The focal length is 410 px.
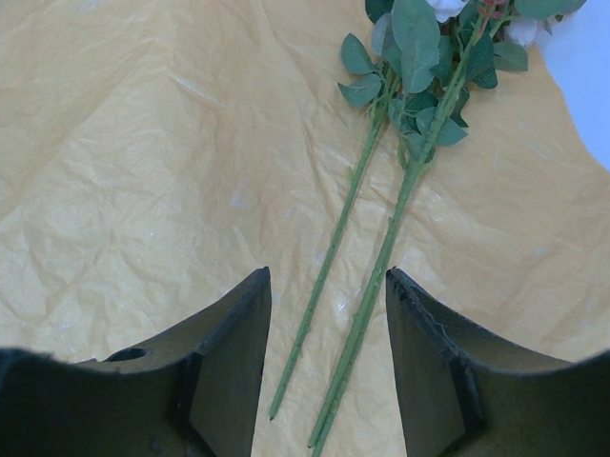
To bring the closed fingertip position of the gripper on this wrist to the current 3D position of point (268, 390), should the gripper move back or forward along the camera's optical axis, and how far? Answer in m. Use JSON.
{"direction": "forward", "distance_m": 0.132}

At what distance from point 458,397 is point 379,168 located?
28.1cm

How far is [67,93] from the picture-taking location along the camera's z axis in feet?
1.02

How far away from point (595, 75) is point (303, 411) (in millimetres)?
414

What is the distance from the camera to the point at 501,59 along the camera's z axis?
1.165 ft

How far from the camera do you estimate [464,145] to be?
34.5 cm

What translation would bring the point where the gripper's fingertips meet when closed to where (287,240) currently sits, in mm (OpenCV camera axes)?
(-21, -9, 158)

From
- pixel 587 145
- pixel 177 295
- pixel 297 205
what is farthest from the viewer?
pixel 587 145

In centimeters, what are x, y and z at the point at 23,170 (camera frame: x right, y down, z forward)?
(-19.1, -3.9, 29.2)

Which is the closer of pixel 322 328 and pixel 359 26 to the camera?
pixel 322 328

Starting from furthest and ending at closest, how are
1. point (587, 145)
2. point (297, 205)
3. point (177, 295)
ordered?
1. point (587, 145)
2. point (297, 205)
3. point (177, 295)

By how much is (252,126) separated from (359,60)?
0.11m

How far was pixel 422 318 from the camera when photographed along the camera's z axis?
3.72 inches

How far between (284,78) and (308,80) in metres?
0.02

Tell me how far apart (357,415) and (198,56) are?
0.975 ft

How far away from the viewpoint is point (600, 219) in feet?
1.03

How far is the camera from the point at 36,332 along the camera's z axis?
271mm

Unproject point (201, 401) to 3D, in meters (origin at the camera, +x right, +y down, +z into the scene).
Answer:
(-0.017, 0.029, 0.070)

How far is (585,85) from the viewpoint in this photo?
38.3cm

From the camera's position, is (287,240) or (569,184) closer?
(287,240)

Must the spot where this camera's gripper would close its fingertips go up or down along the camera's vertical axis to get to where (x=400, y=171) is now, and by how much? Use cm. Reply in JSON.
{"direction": "up", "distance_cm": 6.3}

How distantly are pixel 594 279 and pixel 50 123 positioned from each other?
409 millimetres

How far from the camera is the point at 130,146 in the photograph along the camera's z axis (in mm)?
303

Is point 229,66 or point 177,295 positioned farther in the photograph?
point 229,66

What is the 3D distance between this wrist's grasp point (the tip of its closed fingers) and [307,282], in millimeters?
154

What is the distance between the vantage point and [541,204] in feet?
1.08

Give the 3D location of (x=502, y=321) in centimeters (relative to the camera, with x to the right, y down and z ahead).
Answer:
(14.1, 6.6, 28.3)
